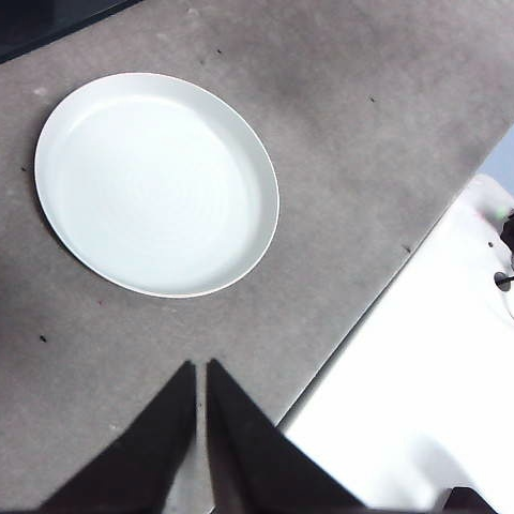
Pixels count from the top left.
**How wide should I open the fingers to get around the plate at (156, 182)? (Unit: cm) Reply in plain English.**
In reality, the plate at (156, 182) is 18.6cm wide.

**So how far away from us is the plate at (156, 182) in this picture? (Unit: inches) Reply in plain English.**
The z-distance from the camera to the plate at (156, 182) is 14.7in.

